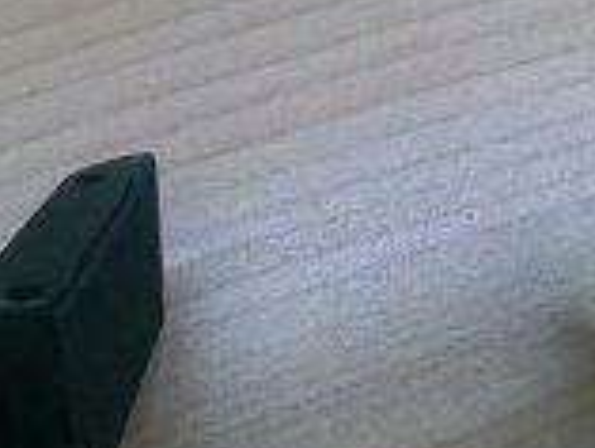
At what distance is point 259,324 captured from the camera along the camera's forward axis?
0.364 feet

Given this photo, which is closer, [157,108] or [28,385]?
[28,385]

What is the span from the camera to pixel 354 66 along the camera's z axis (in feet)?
0.43

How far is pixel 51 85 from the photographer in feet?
0.42

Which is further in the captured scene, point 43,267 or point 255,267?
point 255,267

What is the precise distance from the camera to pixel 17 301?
65mm

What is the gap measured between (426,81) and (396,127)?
1.0 centimetres

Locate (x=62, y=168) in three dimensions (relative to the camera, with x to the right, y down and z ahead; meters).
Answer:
(-0.034, -0.008, 0.121)

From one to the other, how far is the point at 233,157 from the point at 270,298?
23 mm

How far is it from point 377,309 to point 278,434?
21 mm

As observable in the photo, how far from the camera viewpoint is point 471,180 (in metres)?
0.12

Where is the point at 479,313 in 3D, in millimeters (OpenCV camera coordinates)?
(25, 12, 112)

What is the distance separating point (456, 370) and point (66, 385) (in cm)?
5.8

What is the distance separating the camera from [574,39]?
0.436ft

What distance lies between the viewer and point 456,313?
112 millimetres

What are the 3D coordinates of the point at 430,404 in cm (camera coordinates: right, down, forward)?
(1.7, 2.3, 10.6)

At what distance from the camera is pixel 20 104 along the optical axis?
126mm

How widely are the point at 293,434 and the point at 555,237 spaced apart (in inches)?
1.82

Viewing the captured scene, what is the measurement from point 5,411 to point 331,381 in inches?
1.93

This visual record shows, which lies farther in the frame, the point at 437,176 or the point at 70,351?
the point at 437,176

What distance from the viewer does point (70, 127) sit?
12.4 centimetres
